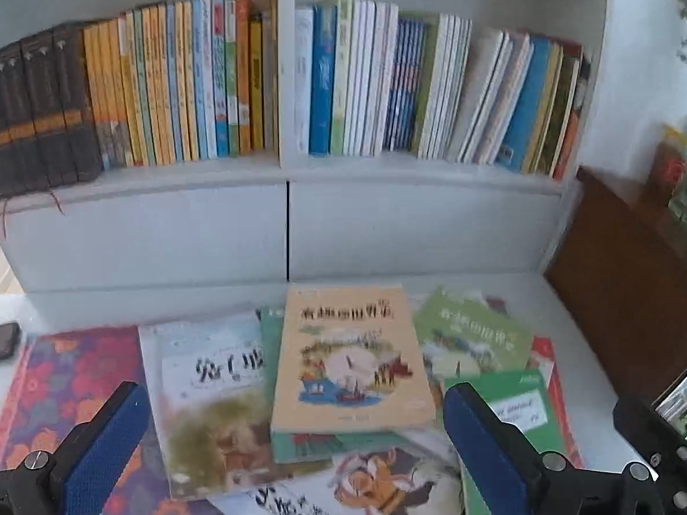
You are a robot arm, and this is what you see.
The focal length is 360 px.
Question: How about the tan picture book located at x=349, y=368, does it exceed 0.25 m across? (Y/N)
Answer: N

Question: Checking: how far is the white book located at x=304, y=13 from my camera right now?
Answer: 0.307 m

